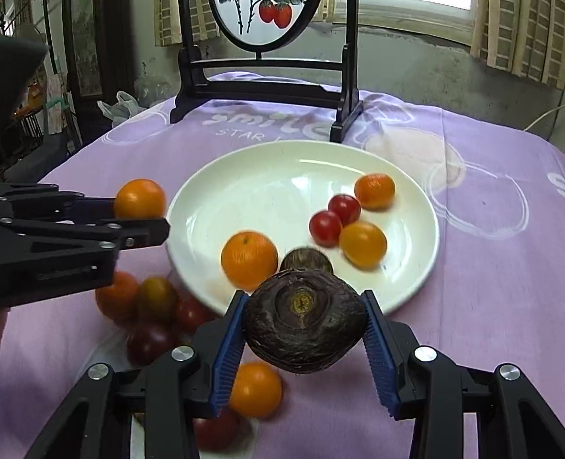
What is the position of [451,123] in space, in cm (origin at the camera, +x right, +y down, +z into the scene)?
(29.4, -18.7, 43.2)

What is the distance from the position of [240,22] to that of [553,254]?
23.60 inches

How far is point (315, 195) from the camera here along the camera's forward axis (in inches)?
12.61

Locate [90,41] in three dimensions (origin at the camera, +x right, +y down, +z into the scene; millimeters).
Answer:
(-1066, -996, 1097)

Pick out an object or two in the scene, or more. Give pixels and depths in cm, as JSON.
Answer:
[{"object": "dark fruit", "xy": [304, 320], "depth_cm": 9.8}, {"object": "white plate", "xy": [255, 179], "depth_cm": 34.5}]

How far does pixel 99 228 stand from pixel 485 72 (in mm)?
1112

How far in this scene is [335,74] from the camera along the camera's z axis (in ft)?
3.324

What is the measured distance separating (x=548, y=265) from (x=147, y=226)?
1.181 feet

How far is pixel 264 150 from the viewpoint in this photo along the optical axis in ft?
1.158

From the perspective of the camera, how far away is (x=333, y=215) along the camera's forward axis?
0.844 feet

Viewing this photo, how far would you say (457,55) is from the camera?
0.738 m

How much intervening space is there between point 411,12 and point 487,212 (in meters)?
0.885

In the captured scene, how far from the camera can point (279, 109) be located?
52.0cm

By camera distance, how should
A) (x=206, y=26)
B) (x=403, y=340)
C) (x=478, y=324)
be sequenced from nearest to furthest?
(x=403, y=340)
(x=478, y=324)
(x=206, y=26)

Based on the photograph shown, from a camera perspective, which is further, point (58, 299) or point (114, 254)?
point (58, 299)

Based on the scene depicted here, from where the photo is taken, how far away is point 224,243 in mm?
275

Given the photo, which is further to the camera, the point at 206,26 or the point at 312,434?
the point at 206,26

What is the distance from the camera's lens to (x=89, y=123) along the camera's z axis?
1.479 m
